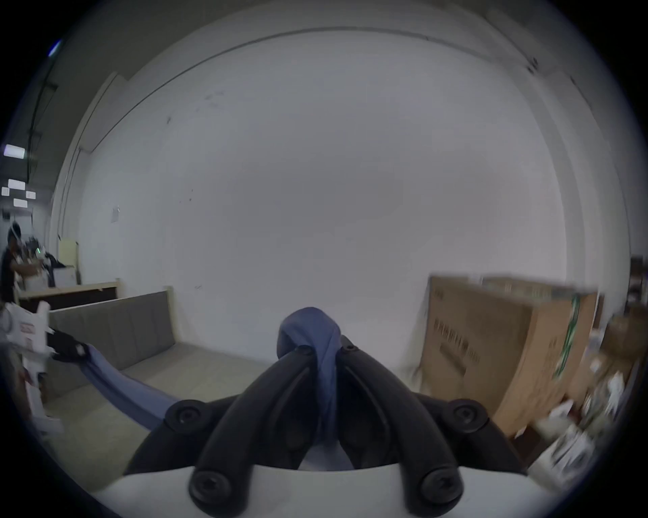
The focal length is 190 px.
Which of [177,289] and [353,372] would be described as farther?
[177,289]

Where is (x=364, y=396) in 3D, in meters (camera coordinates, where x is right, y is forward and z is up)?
(0.016, 0.063, -0.055)

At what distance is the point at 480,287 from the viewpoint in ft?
1.375

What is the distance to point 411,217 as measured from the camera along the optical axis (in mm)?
839

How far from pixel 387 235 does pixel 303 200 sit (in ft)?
1.411

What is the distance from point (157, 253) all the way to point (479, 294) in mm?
1699

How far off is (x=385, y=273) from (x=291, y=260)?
0.446 meters

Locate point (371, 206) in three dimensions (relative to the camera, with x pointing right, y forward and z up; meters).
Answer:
(0.222, 0.859, 0.248)

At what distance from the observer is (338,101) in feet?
2.842

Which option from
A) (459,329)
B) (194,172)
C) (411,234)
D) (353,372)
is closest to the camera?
(353,372)

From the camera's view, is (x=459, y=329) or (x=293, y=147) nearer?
(x=459, y=329)

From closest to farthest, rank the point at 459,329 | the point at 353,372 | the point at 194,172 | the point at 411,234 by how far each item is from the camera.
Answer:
1. the point at 353,372
2. the point at 459,329
3. the point at 411,234
4. the point at 194,172

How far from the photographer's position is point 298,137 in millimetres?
891

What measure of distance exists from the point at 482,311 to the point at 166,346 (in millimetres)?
1575

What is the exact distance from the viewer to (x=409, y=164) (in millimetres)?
833

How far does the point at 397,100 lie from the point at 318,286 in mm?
1173

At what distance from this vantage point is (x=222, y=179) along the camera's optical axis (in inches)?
36.89

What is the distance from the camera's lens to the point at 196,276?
96.1cm

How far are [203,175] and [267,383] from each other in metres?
1.270

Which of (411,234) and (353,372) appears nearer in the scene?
(353,372)

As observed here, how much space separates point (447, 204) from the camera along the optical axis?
81.6 centimetres

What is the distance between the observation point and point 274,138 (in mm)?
904

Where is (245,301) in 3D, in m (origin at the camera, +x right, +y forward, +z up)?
(-0.410, 0.931, -0.223)
